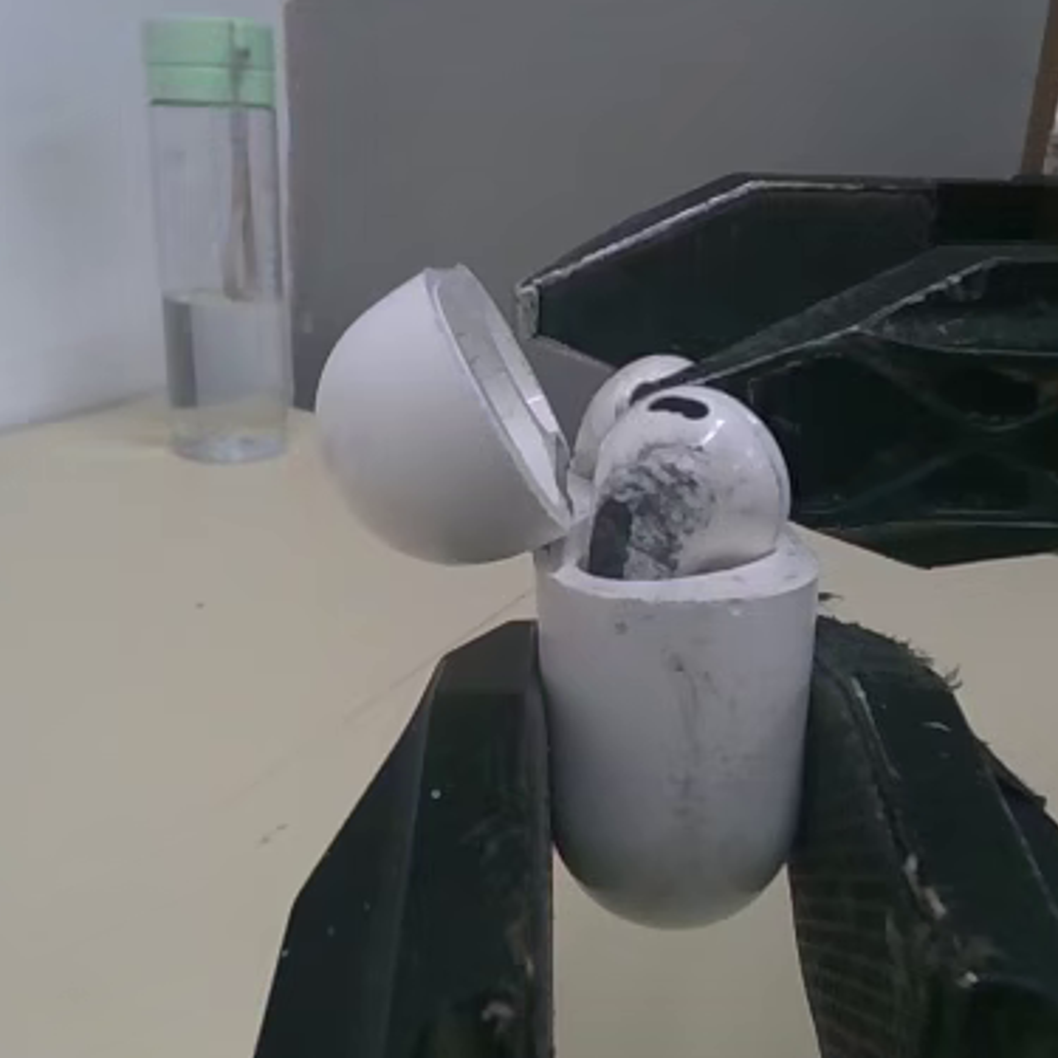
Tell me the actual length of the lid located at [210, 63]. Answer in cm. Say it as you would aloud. Seven centimetres.
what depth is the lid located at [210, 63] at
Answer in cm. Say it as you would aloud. Sixty centimetres.
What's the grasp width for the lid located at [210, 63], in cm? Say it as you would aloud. Four centimetres.
